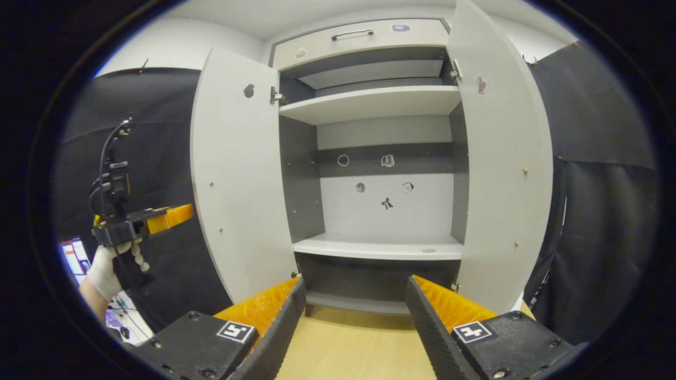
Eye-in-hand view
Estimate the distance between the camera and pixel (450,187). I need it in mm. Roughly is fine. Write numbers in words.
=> six hundred seventy-five millimetres
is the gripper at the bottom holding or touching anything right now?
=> no, its jaws are open and there's nothing between them.
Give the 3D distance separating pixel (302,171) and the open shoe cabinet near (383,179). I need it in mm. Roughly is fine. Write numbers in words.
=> three hundred nine millimetres
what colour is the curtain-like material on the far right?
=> black
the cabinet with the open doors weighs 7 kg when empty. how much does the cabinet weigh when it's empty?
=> it weighs 7 kg when empty.
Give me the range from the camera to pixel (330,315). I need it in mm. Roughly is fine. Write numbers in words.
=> seven hundred five millimetres
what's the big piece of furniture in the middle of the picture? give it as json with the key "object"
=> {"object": "cabinet"}
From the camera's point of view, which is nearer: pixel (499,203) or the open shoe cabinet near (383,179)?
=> pixel (499,203)
